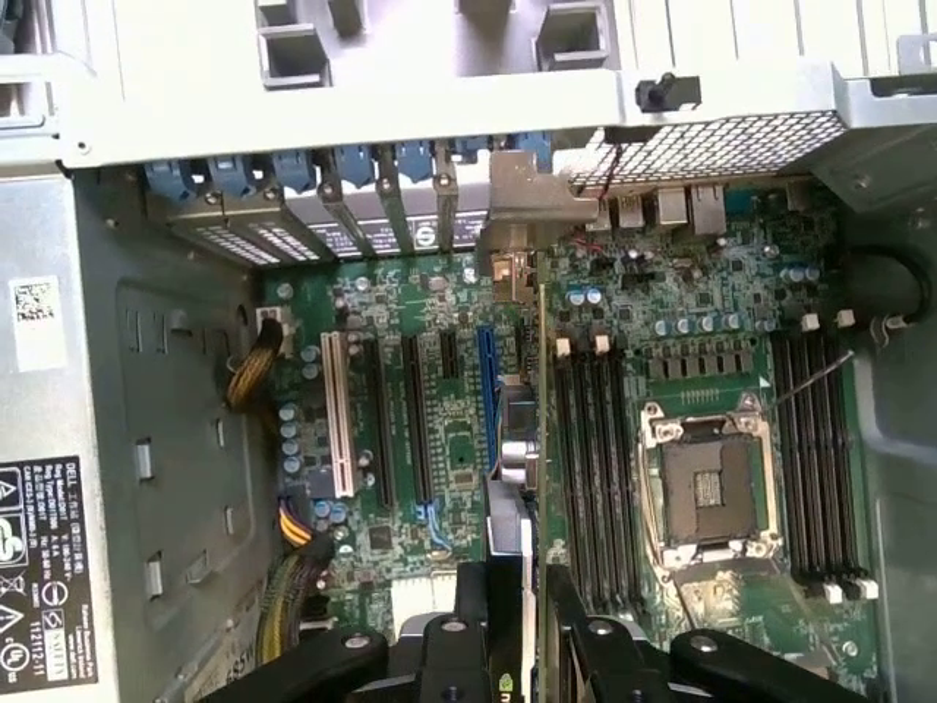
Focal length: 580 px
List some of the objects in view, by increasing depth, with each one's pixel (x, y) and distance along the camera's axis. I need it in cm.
- black yellow cable bundle: [296, 577], 23.3 cm
- black yellow cable bundle: [255, 368], 24.3 cm
- black yellow cable bundle: [295, 530], 27.3 cm
- black memory slot: [382, 462], 30.3 cm
- black memory slot: [415, 380], 30.4 cm
- black memory slot: [448, 337], 30.6 cm
- blue expansion slot: [486, 339], 31.0 cm
- green motherboard: [682, 324], 31.3 cm
- black memory slot: [595, 547], 31.3 cm
- black memory slot: [608, 494], 31.3 cm
- black memory slot: [571, 470], 31.3 cm
- black memory slot: [631, 554], 31.3 cm
- black memory slot: [851, 566], 31.8 cm
- black memory slot: [798, 542], 31.9 cm
- CPU socket: [707, 482], 31.9 cm
- black memory slot: [819, 393], 32.0 cm

